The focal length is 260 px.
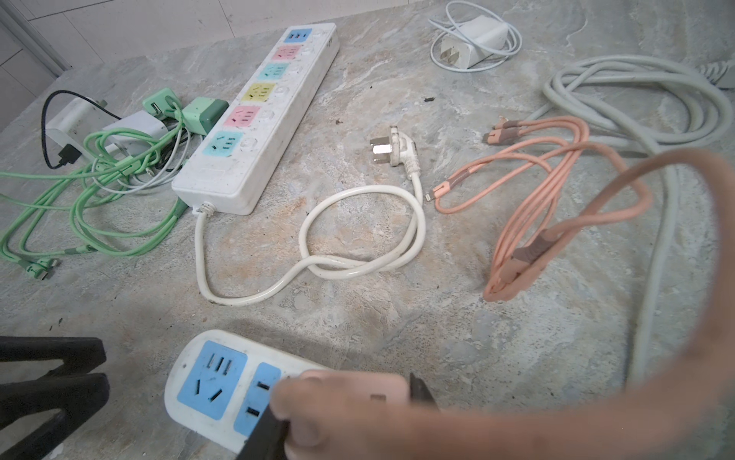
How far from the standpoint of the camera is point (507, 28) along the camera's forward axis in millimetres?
303

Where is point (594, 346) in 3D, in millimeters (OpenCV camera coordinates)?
(147, 56, 157)

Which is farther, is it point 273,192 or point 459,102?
point 459,102

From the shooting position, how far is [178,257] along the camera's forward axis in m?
0.24

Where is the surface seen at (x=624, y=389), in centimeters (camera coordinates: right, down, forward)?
(15.3, 7.4, 14.5)

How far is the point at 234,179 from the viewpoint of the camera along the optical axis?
235mm

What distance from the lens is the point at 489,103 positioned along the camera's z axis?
277 mm

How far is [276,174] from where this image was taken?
0.28 meters

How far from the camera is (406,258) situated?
0.617 ft

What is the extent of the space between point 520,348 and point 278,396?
0.15m

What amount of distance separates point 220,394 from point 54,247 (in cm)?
28.9

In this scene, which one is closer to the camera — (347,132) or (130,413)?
(130,413)

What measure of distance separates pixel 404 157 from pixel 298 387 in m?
0.20

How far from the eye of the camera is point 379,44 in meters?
0.38

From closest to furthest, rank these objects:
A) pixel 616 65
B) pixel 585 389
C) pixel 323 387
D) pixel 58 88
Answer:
pixel 323 387 < pixel 585 389 < pixel 616 65 < pixel 58 88

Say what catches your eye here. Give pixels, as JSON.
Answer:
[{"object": "pink cable", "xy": [557, 418]}]

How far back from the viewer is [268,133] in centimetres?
26.2

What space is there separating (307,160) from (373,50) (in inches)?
8.46
